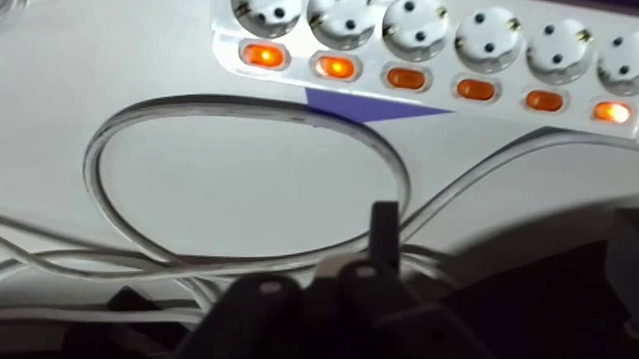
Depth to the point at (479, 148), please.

About 40.3 cm.

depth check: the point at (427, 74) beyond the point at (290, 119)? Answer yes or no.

No.

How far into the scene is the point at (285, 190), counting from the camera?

About 43.7 cm.

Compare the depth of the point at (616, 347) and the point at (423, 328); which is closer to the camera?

The point at (423, 328).

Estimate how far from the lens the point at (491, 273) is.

About 44.9 cm.

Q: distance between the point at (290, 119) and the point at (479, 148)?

About 13.0 cm.

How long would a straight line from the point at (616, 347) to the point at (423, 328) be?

About 33.0 cm.

